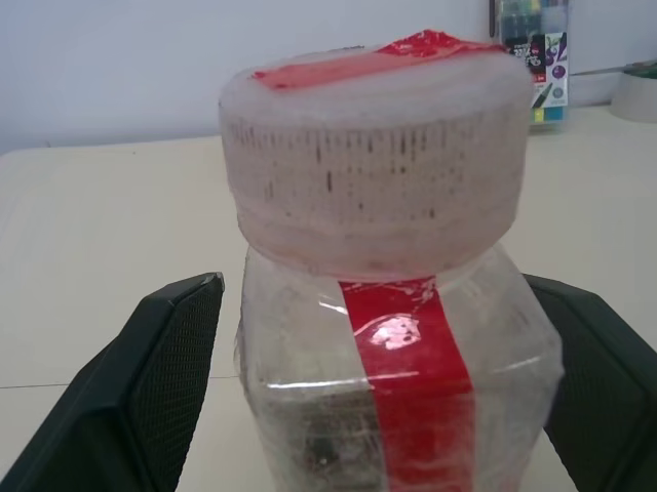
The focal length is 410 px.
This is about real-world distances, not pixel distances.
Input: dist the point at (201, 363) to the point at (196, 284)?
Output: 1.6 centimeters
Input: Of the point at (480, 22) and the point at (193, 329), which lies nearer to the camera?
A. the point at (193, 329) B. the point at (480, 22)
Output: A.
Input: depth of the point at (196, 284)
A. 8.7 centimeters B. 6.2 centimeters
Output: A.
